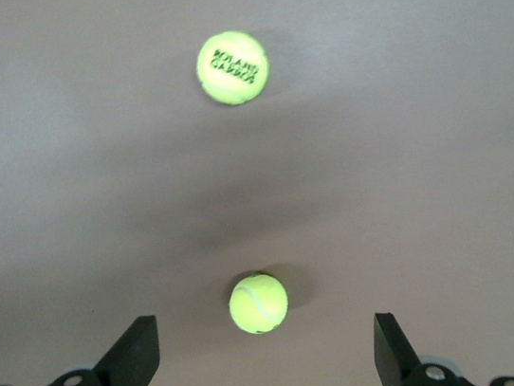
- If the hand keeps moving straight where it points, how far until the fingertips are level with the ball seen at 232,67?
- 19.5 cm
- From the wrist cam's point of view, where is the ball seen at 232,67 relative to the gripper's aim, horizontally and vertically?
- left: 4.1 cm / up: 14.9 cm
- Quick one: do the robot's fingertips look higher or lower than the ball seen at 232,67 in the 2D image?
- lower
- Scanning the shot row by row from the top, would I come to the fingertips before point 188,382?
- yes
